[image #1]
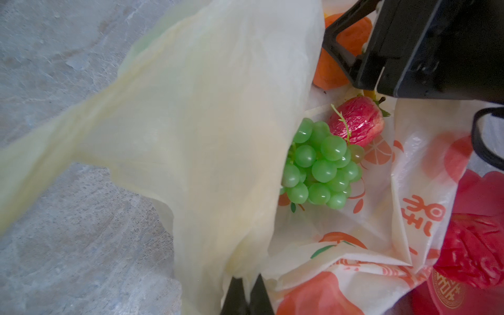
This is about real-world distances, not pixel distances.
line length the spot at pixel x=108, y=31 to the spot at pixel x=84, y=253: 7 inches
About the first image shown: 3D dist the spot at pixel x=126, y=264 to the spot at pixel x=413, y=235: 9 inches
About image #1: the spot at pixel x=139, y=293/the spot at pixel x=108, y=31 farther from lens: The spot at pixel x=108, y=31
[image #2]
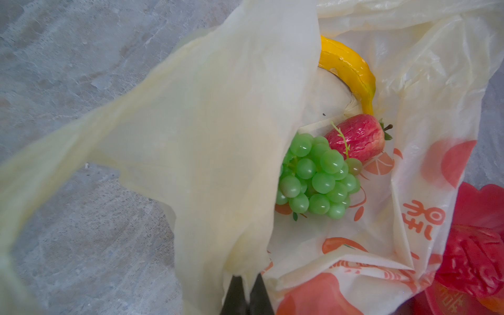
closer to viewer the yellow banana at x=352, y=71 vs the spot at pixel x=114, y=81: The spot at pixel x=114, y=81
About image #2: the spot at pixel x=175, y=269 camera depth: 6 inches
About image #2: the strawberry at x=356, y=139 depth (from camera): 7 inches
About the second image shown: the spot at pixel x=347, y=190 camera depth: 6 inches
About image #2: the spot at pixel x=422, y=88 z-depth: 6 inches
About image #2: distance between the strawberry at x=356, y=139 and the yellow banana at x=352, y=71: 4 inches
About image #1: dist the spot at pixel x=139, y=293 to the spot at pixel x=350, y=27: 11 inches
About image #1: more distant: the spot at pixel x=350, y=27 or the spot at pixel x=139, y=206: The spot at pixel x=350, y=27
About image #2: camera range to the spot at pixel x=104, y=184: 6 inches
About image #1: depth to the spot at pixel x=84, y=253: 5 inches
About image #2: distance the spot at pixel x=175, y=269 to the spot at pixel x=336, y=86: 11 inches
